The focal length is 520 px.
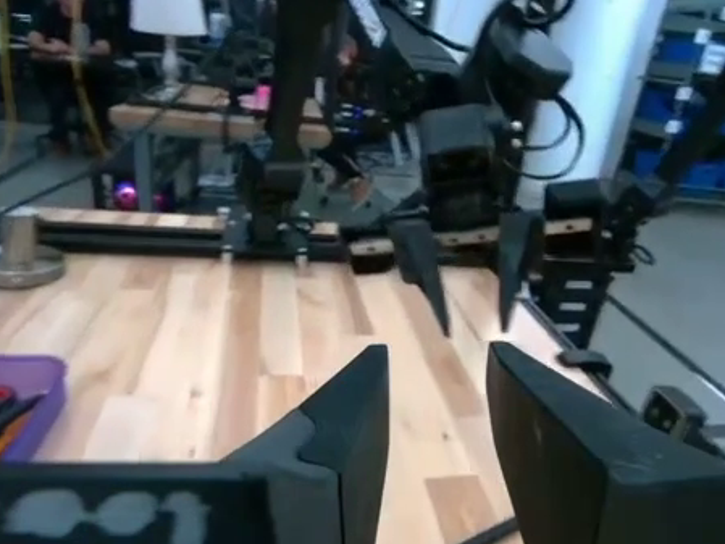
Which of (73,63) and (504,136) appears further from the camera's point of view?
(73,63)

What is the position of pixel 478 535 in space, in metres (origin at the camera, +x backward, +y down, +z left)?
(-0.368, 0.190, -0.084)

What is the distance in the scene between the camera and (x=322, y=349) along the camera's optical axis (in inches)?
23.10

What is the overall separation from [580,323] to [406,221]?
2.230 ft

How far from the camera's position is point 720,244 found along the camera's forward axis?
4.30 meters

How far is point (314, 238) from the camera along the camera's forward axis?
85.2 cm

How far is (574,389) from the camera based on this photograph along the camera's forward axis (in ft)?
0.26

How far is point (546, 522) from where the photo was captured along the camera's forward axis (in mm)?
75

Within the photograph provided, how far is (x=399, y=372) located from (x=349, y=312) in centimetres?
14.1

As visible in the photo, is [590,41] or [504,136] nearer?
[504,136]

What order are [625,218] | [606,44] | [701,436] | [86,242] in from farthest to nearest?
[606,44]
[625,218]
[86,242]
[701,436]

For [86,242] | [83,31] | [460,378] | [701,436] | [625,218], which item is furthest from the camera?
[83,31]

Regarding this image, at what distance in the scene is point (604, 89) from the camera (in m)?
4.23

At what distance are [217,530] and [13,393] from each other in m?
0.51

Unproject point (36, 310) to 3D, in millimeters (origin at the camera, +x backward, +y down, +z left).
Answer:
(-599, 43, 361)

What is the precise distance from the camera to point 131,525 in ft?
0.12

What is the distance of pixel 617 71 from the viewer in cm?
416.3

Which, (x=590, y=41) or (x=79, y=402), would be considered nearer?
(x=79, y=402)

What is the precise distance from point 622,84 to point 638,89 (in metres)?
0.22

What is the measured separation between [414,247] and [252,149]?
0.47 metres

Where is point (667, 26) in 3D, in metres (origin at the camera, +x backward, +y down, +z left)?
(-4.554, -2.232, -2.772)

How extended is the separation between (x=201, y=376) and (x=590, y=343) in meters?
0.72

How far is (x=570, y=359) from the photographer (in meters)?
0.60
